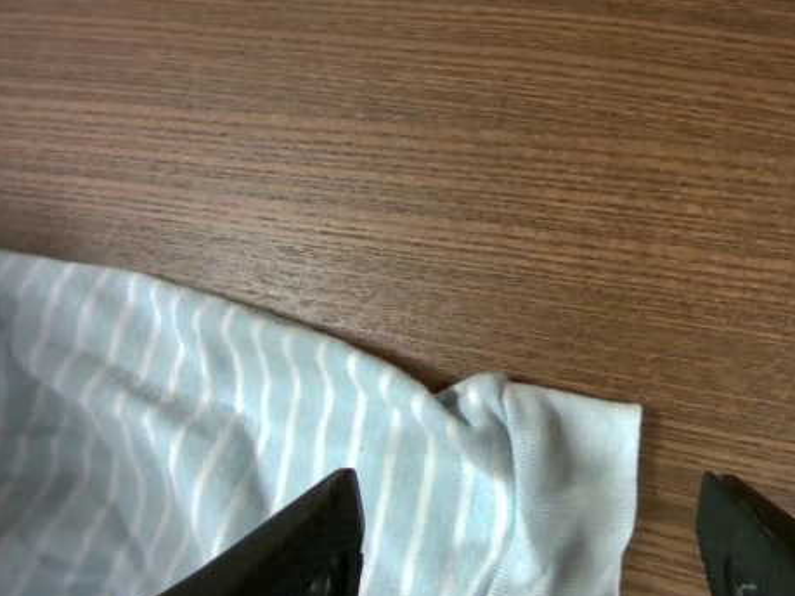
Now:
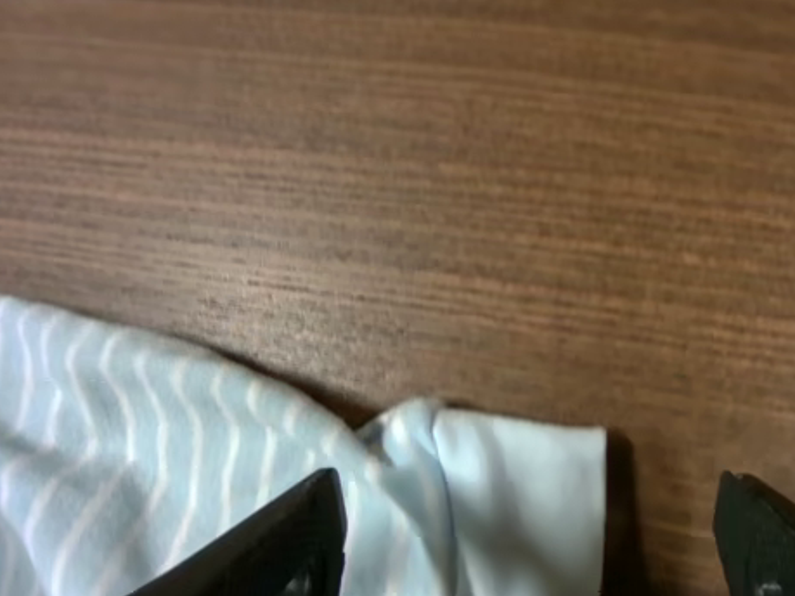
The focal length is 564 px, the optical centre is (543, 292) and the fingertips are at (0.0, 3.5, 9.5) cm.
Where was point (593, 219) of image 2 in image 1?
[611, 176]
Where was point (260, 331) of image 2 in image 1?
[332, 273]
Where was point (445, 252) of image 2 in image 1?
[488, 205]
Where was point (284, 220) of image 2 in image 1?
[349, 180]
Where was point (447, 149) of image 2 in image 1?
[488, 118]
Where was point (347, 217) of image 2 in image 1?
[403, 176]
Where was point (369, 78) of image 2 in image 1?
[419, 57]
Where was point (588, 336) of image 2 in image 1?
[607, 274]
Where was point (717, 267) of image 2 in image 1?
[715, 216]
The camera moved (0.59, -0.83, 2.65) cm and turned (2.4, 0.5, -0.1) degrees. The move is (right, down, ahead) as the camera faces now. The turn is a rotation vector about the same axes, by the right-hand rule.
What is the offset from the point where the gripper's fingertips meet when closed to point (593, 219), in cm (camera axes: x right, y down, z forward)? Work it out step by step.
Same point in image 1: (611, 176)
Lens distortion: small
With the camera's turn undone = (611, 176) rotated by (-2.4, -0.5, 0.1) degrees = (606, 201)
Disparity in y = 201 - 219 = -18 px
Pixels from centre = 201 - 292 = -91 px
Depth = (focal length * move down - pixels from centre * move ahead) / disparity = (564 * (-0.83) - (-91) * 2.65) / (-18) = (-468.12 - (-241.15)) / (-18) = -226.97 / (-18) = 12.6 cm
Right of the camera = (x - centre x) * depth / focal length = (593 - 543) * 12.6 / 564 = 1.1 cm
Down from the camera = (y - centre y) * depth / focal length = (219 - 292) * 12.6 / 564 = -1.6 cm
From the fingertips = (right, down, depth) - fingertips = (1.1, -1.6, 12.6) - (0.0, 3.5, 9.5) = (1.1, -5.1, 3.1) cm
If I closed now, would that point be between the fingertips? no
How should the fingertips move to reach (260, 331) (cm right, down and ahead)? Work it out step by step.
Same point in image 1: (332, 273)
Lens distortion: small
With the camera's turn undone = (332, 273) rotated by (-2.4, -0.5, 0.1) degrees = (327, 296)
Disparity in x = 327 - 260 = 67 px
Pixels from centre = 327 - 543 = -216 px
Depth = (focal length * move right - pixels from centre * move ahead) / disparity = (564 * 0.59 - (-216) * 2.65) / 67 = (332.76 - (-572.4)) / 67 = 905.16 / 67 = 13.5 cm
Right of the camera = (x - centre x) * depth / focal length = (260 - 543) * 13.5 / 564 = -6.8 cm
Down from the camera = (y - centre y) * depth / focal length = (331 - 292) * 13.5 / 564 = 0.9 cm
From the fingertips = (right, down, depth) - fingertips = (-6.8, 0.9, 13.5) - (0.0, 3.5, 9.5) = (-6.8, -2.6, 4.0) cm
If I closed now, would that point be between the fingertips? no
